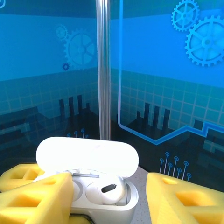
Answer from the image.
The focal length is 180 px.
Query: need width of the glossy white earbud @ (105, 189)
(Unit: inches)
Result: Probably around 0.6 inches.
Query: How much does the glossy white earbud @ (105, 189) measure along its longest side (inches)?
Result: Somewhere around 0.8 inches.
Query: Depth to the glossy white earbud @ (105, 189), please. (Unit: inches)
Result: Around 3.9 inches.
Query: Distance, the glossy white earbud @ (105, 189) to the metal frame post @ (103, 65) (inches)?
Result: Just about 28.9 inches.
